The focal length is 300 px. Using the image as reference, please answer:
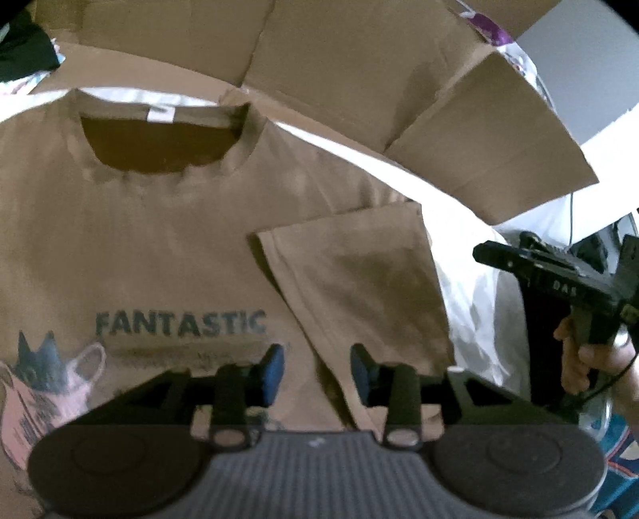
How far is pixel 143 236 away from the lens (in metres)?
0.162

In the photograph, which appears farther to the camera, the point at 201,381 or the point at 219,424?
the point at 201,381

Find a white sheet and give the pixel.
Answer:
(471, 280)

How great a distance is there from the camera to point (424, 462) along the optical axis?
0.050 meters

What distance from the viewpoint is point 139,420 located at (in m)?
0.061

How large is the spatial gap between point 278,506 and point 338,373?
158 millimetres

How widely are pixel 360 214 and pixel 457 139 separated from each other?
172 millimetres

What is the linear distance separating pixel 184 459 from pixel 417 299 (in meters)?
0.236

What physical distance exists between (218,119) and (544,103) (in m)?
0.333

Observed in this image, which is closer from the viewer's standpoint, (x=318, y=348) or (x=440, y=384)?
(x=440, y=384)

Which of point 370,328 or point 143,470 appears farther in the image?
point 370,328

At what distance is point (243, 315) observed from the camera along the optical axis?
0.179 meters

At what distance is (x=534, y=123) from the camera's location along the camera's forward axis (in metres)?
0.226

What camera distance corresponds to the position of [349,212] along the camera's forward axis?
0.826ft

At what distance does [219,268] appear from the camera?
0.594 feet

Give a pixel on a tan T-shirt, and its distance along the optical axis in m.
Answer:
(152, 224), 0.168 m

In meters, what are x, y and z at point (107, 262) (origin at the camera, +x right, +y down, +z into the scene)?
(-0.131, -0.012, 0.146)

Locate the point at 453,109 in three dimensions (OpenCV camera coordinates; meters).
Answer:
(0.145, -0.189, 0.261)

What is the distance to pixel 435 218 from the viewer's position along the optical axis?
1.026ft
